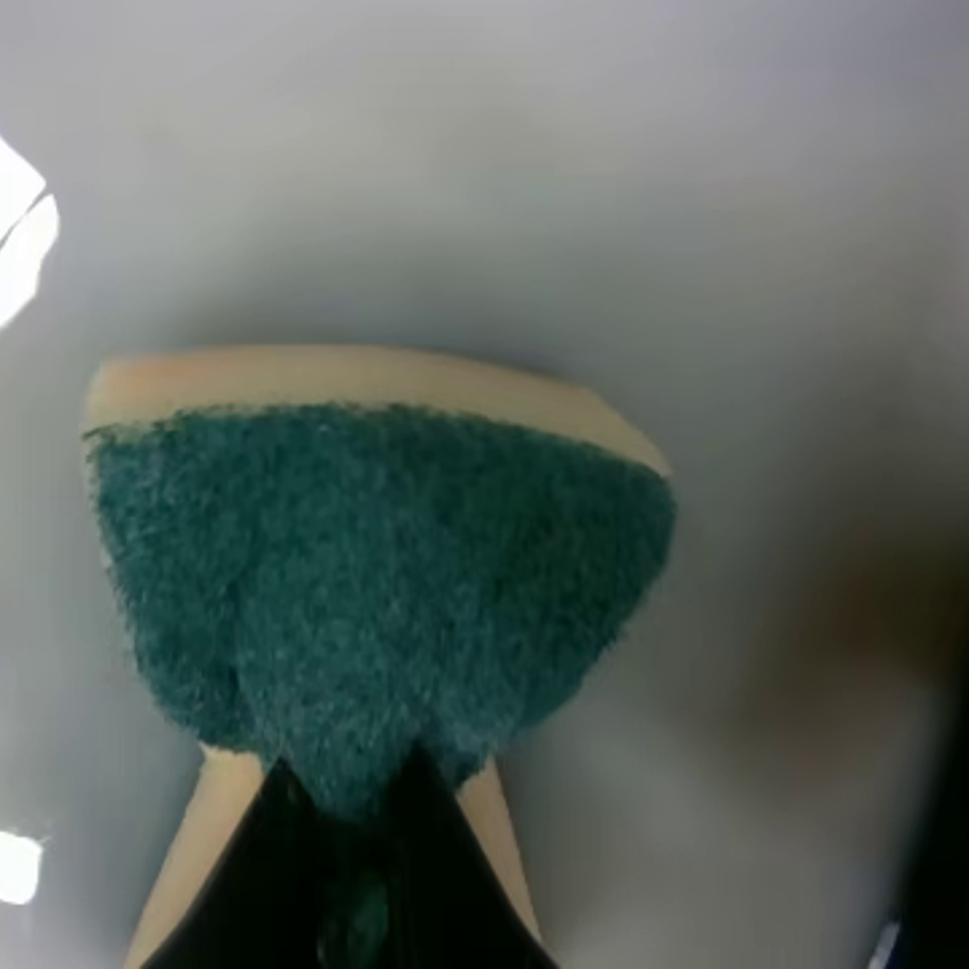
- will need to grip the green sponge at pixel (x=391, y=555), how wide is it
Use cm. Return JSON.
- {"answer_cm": 3.6}
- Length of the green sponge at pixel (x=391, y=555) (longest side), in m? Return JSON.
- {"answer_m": 0.053}
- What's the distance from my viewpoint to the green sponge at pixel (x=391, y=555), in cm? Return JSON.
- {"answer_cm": 8.4}
